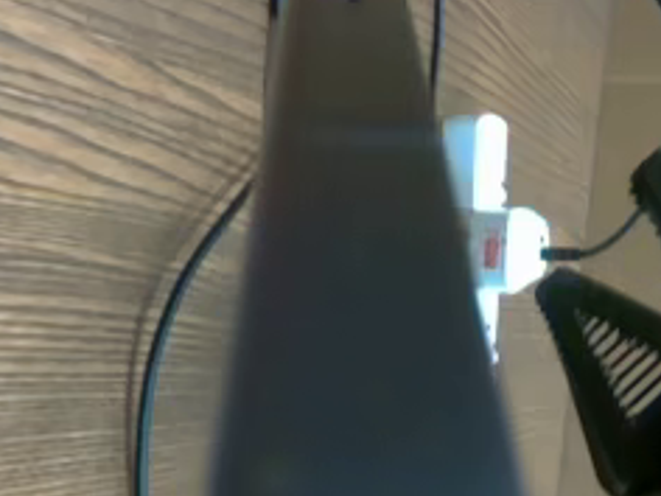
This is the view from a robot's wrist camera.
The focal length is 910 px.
Compute the depth of the point at (205,351) in camera coordinates. Use metres.
0.363 meters

Compute the depth of the point at (583,116) in camera coordinates. Use metres.
0.895 meters

Compute the depth of the point at (133,15) in camera coordinates. Use metres.
0.314 meters

Compute the depth of the point at (186,284) in camera coordinates. Use metres.
0.345 meters

Compute the depth of the point at (438,306) in camera coordinates. Use metres.
0.061 meters

Compute the depth of the point at (569,54) in camera coordinates. Use metres.
0.822 meters

